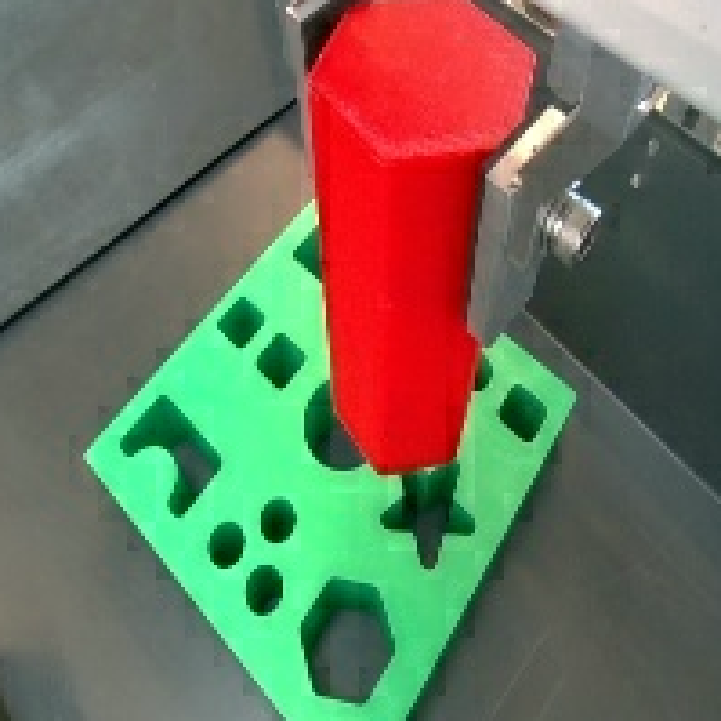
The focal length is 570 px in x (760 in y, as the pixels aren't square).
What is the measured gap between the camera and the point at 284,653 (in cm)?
30.8

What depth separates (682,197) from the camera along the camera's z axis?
324mm

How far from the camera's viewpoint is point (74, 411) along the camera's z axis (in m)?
0.429

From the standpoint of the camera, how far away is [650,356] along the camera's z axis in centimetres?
38.7

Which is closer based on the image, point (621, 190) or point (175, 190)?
point (621, 190)

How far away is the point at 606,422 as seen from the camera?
416 mm

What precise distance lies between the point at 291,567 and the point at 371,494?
0.186 ft

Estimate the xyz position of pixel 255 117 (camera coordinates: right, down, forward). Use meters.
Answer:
(-0.103, -0.179, 0.553)

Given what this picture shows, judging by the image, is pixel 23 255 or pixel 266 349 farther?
pixel 23 255

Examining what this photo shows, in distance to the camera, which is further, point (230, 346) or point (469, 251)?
point (230, 346)

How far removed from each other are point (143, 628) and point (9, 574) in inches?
3.86

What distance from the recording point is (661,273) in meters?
0.355

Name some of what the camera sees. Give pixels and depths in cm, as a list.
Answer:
- peg (396, 230): 12.1 cm
- block (472, 574): 32.3 cm

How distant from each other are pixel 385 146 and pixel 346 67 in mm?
22

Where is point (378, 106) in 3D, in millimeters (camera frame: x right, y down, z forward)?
(4, -40, 118)

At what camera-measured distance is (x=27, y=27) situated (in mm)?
427

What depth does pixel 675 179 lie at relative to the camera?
1.057 feet
